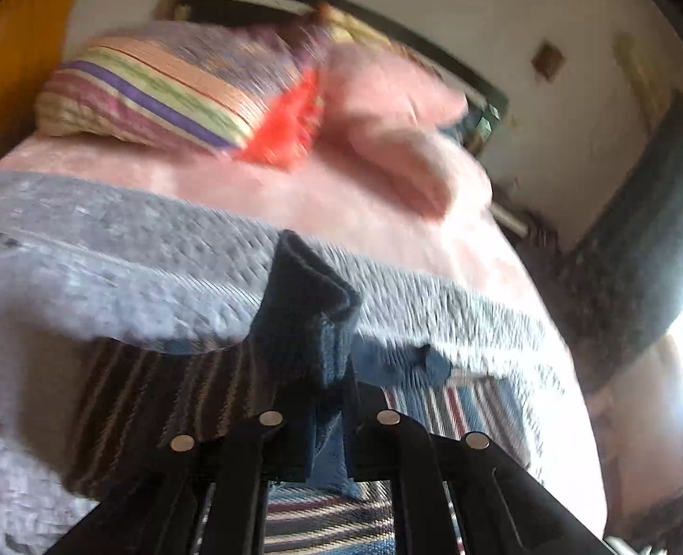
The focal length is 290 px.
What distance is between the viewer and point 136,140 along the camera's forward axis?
0.389 m

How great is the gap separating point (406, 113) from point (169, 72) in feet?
2.182

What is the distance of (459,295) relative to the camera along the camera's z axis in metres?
0.573

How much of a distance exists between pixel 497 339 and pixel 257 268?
494 mm

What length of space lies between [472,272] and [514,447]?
0.449 meters

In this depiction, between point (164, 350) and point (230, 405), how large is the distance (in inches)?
3.66

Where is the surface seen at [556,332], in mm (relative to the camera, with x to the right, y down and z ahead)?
(752, 180, 783)

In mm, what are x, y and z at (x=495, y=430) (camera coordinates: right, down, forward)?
(249, 239, 361)

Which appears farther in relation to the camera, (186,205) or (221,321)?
(186,205)

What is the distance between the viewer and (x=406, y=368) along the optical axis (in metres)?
0.378

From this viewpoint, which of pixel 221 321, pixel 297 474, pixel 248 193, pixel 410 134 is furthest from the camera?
pixel 410 134

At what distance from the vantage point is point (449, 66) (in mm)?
1169

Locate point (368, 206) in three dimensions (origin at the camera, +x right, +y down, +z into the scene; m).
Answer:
(0.063, -0.166, 0.657)

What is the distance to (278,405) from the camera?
0.274 ft

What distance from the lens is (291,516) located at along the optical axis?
194mm

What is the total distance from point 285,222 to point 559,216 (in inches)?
96.84

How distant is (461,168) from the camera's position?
709 mm

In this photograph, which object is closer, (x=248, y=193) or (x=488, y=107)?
(x=248, y=193)

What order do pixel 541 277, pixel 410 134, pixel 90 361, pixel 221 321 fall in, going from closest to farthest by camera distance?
pixel 90 361 → pixel 221 321 → pixel 410 134 → pixel 541 277

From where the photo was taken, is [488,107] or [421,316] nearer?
[421,316]

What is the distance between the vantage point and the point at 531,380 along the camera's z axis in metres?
0.510

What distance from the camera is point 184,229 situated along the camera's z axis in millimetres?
370

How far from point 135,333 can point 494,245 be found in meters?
1.046
